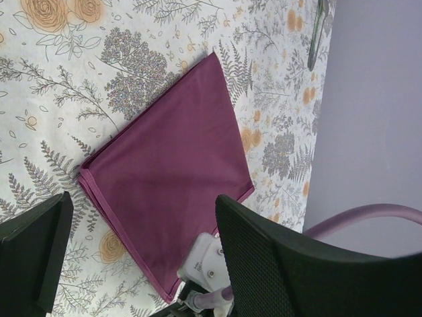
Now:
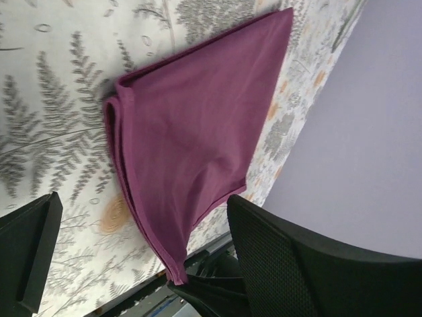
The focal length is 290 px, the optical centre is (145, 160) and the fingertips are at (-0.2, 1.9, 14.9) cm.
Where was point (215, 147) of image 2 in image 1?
[189, 173]
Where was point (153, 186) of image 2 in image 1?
[139, 219]
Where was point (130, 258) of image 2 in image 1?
[142, 283]
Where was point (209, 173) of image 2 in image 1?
[196, 193]
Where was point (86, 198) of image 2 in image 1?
[81, 236]
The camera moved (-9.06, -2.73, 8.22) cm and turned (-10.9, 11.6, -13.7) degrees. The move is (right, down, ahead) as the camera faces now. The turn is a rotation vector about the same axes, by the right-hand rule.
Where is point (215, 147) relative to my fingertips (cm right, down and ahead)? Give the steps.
In image 1: (189, 173)
Lens distortion: small
Corrected for the turn = (189, 173) rotated by (10.9, -11.6, 13.7) degrees = (133, 121)
Disparity in x = 133 - 215 = -82 px
Pixels from centre = 133 - 145 = -12 px
Depth = (focal length × move right - pixels from centre × move ahead) / disparity = (290 × (-9.06) - (-12) × 8.22) / (-82) = (-2627.4 - (-98.64)) / (-82) = -2528.76 / (-82) = 30.8 cm
Right of the camera = (x - centre x) × depth / focal length = (215 - 145) × 30.8 / 290 = 7.4 cm
Down from the camera = (y - centre y) × depth / focal length = (147 - 160) × 30.8 / 290 = -1.4 cm
Offset = (right, down, depth) - fingertips = (7.4, -1.4, 30.8) - (-0.2, 1.9, 14.9) = (7.6, -3.3, 15.9) cm
Between the fingers? no
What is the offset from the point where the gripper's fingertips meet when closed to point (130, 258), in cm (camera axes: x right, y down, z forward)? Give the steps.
In image 1: (142, 283)
Lens distortion: small
Corrected for the turn = (142, 283) rotated by (10.9, -11.6, 13.7) degrees = (62, 214)
Disparity in x = 62 - 130 = -68 px
Pixels from centre = 62 - 145 = -83 px
Depth = (focal length × move right - pixels from centre × move ahead) / disparity = (290 × (-9.06) - (-83) × 8.22) / (-68) = (-2627.4 - (-682.26)) / (-68) = -1945.14 / (-68) = 28.6 cm
Right of the camera = (x - centre x) × depth / focal length = (130 - 145) × 28.6 / 290 = -1.5 cm
Down from the camera = (y - centre y) × depth / focal length = (258 - 160) × 28.6 / 290 = 9.7 cm
Offset = (right, down, depth) - fingertips = (-1.5, 9.7, 28.6) - (-0.2, 1.9, 14.9) = (-1.3, 7.8, 13.7) cm
Between the fingers? no
